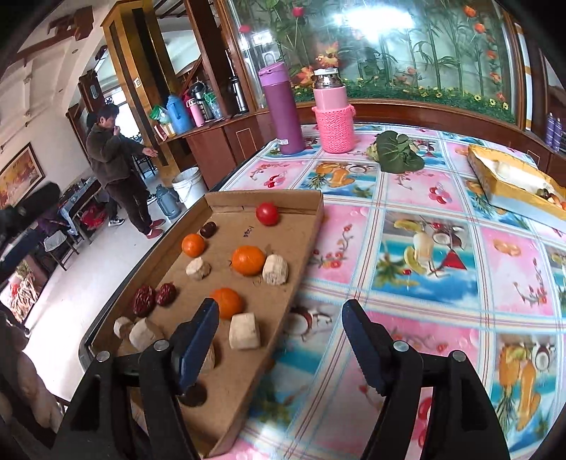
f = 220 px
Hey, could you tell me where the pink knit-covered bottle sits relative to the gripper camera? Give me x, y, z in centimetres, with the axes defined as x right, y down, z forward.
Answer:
(10.4, -25.3, 36.2)
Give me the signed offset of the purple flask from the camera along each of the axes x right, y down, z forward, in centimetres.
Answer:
(0.4, -29.5, 40.7)
